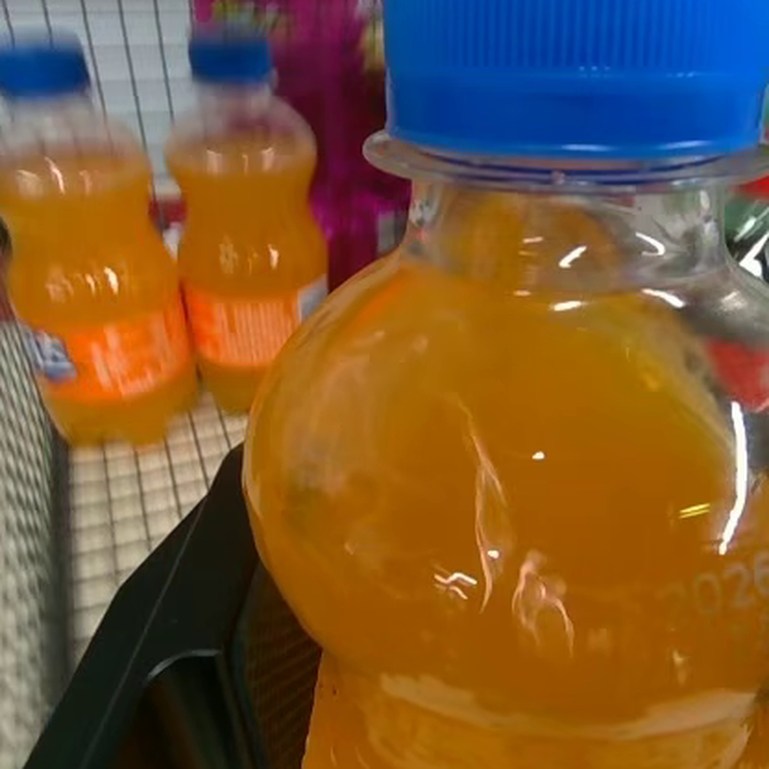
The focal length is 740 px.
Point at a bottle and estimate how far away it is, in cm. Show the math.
Location: (61, 172)
Endpoints: (27, 35), (135, 443)
Size in the image = sqrt((135 - 27)^2 + (443 - 35)^2) = 422 px
Physical size: about 16.1 cm
Depth = focal length * physical size / size in the image = 740 * 16.1 / 422 = 28.2 cm
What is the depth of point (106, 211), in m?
0.265
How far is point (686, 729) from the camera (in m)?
0.064
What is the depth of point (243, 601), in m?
0.064
